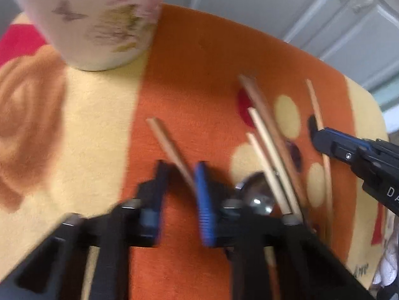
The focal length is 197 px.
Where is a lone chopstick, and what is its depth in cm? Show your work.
Location: (165, 140)
Edges: (150, 118), (194, 187)
Apparent span = √((194 − 150)² + (187 − 118)²) = 82 px
Real span ≈ 5.7 cm
Distance from the camera = focal length × real span ÷ apparent span = 197 × 5.7 ÷ 82 = 13.7 cm
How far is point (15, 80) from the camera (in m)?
0.126
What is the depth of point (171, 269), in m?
0.107
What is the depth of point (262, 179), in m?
0.122
